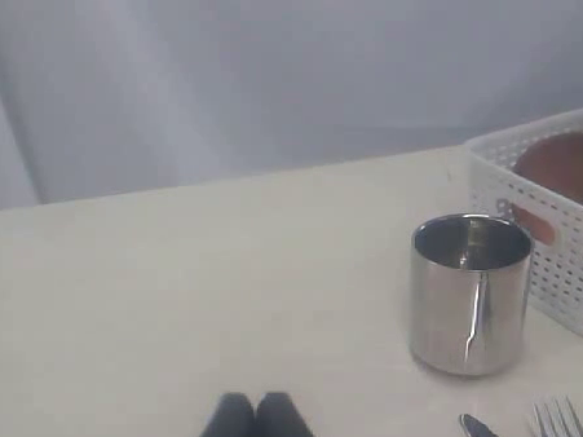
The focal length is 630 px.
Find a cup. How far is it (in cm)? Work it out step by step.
Pixel: (469, 259)
Edges: (461, 374), (475, 215)
Apparent span = √((475 − 461)² + (374 − 215)²) = 160 px
True span ≈ 9.3 cm
Depth = focal length × true span ÷ apparent span = 630 × 9.3 ÷ 160 = 36.6 cm
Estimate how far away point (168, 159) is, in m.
0.921
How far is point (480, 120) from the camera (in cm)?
99.9
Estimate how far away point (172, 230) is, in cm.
57.7
